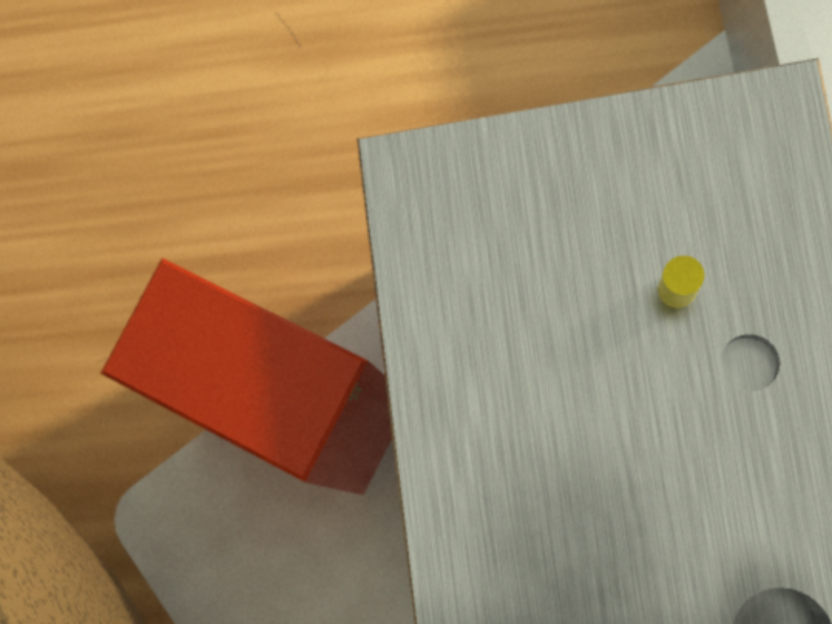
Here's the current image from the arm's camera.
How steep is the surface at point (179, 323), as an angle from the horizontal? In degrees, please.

Around 0 degrees.

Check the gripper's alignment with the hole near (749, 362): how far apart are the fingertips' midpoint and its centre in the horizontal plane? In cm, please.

Around 5.8 centimetres.

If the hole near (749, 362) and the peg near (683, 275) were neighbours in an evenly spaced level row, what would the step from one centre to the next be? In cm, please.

Around 1.6 centimetres.

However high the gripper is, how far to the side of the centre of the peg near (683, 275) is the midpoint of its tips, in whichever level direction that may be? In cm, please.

Around 6.0 centimetres.

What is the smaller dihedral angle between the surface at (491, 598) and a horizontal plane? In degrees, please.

Around 0 degrees.

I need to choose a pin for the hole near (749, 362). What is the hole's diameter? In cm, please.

Around 0.9 centimetres.

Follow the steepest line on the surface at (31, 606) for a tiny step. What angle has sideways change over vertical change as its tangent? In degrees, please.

Around 5 degrees.

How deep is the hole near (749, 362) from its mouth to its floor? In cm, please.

Around 0.3 centimetres.

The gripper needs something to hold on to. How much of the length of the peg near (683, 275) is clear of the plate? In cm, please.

Around 0.9 centimetres.

